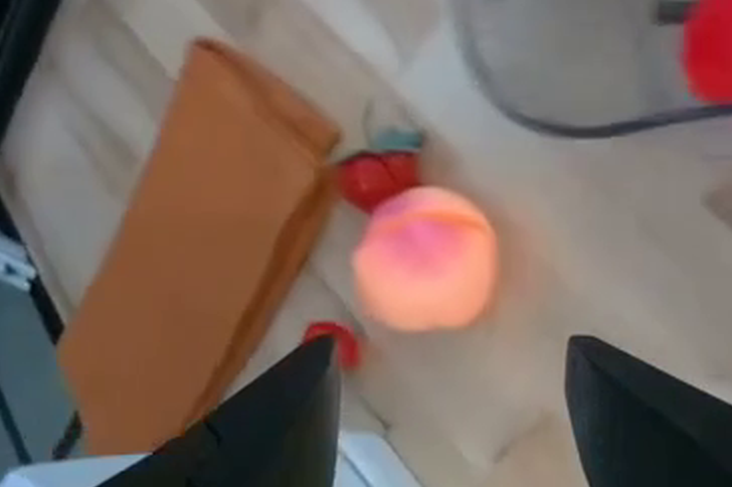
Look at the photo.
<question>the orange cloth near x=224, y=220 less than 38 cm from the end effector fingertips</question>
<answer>yep</answer>
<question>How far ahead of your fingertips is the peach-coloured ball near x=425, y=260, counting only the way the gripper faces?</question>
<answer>11.5 cm</answer>
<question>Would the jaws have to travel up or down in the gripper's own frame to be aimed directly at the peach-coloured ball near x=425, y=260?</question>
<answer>down</answer>
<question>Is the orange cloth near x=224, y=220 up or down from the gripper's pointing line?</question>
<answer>down</answer>
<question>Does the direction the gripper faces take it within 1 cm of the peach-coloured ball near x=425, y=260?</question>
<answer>nope</answer>
